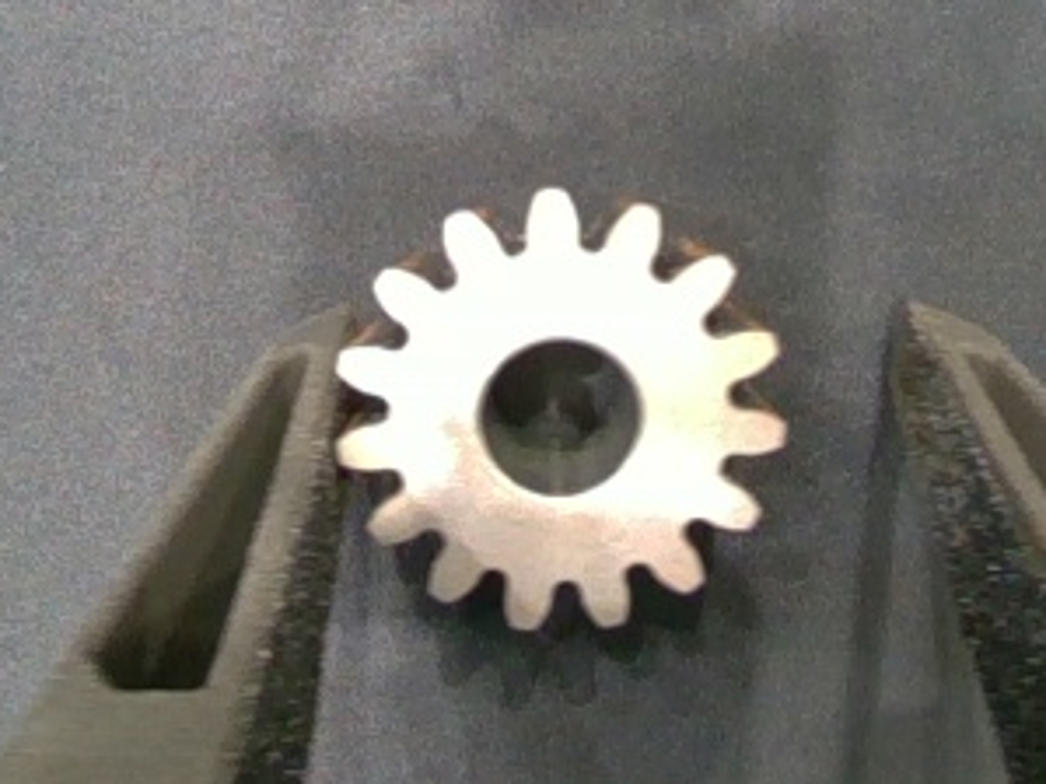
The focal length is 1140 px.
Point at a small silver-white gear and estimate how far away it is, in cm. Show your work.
Pixel: (557, 292)
Edges: (550, 190), (567, 582)
Size in the image = sqrt((567 - 550)**2 + (582 - 190)**2) = 392 px
Real size ~ 3.7 cm
Depth = focal length * real size / size in the image = 1140 * 3.7 / 392 = 10.8 cm
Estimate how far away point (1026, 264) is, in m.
0.129
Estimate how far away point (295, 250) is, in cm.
12.9
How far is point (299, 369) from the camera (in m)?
0.109
